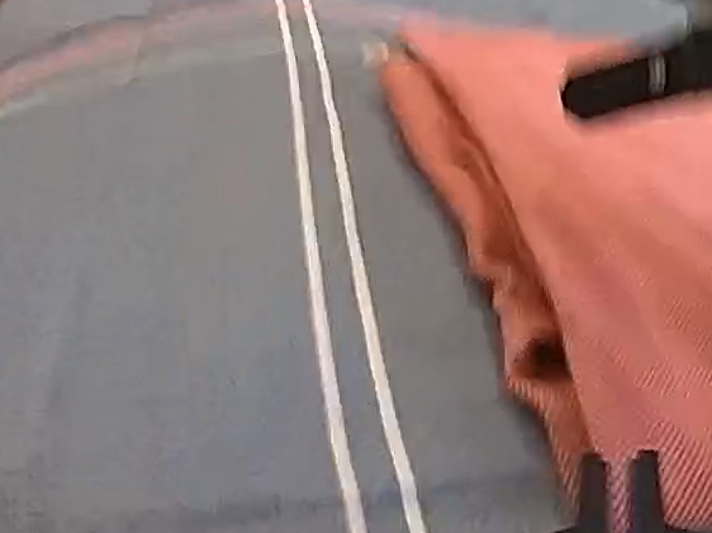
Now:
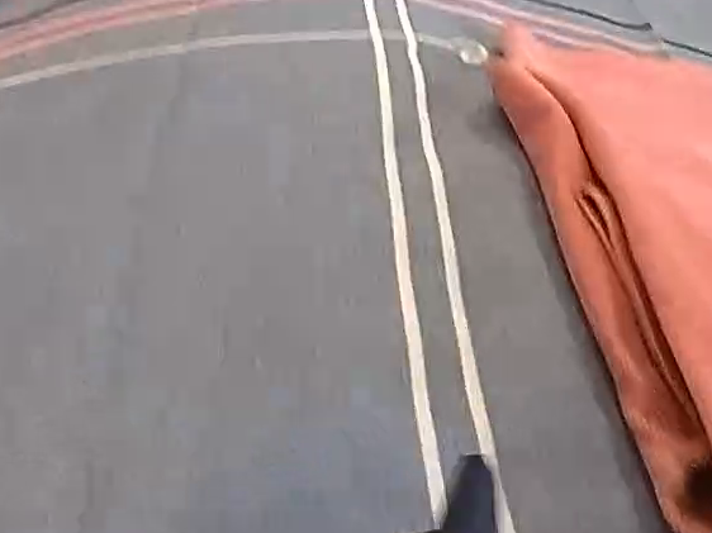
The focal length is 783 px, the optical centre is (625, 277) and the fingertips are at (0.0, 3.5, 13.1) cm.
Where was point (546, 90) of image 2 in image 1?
[431, 73]
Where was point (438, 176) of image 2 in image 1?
[339, 146]
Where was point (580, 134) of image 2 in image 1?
[460, 104]
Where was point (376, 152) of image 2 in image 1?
[289, 139]
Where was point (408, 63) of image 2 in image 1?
[317, 67]
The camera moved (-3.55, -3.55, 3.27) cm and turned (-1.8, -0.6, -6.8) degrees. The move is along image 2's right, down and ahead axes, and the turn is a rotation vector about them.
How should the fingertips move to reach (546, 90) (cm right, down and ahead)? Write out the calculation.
Same point in image 1: (431, 73)
Lens distortion: too large to triangulate
Depth ≈ 26.8 cm
Right of the camera = (x - centre x) * depth / focal length = (546 - 625) * 26.8 / 783 = -2.7 cm
Down from the camera = (y - centre y) * depth / focal length = (90 - 277) * 26.8 / 783 = -6.4 cm
From the fingertips = (right, down, depth) - fingertips = (-2.7, -6.4, 26.8) - (0.0, 3.5, 13.1) = (-2.7, -9.9, 13.7) cm
Between the fingers? no
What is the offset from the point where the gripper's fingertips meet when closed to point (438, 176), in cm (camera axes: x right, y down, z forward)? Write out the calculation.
Same point in image 1: (339, 146)
Lens distortion: too large to triangulate
Depth ≈ 22.7 cm
Right of the camera = (x - centre x) * depth / focal length = (438 - 625) * 22.7 / 783 = -5.4 cm
Down from the camera = (y - centre y) * depth / focal length = (176 - 277) * 22.7 / 783 = -2.9 cm
From the fingertips = (right, down, depth) - fingertips = (-5.4, -2.9, 22.7) - (0.0, 3.5, 13.1) = (-5.4, -6.4, 9.6) cm
Between the fingers? no
